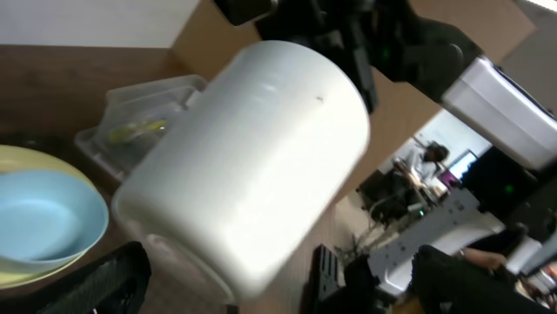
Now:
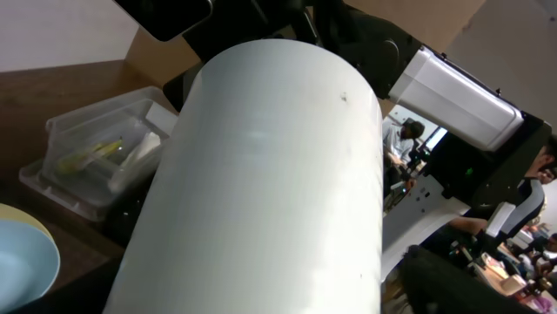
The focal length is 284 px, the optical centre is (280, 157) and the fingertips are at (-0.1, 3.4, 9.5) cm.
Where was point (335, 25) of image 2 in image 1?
[400, 28]
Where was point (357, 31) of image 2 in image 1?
[422, 35]
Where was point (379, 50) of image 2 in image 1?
[443, 53]
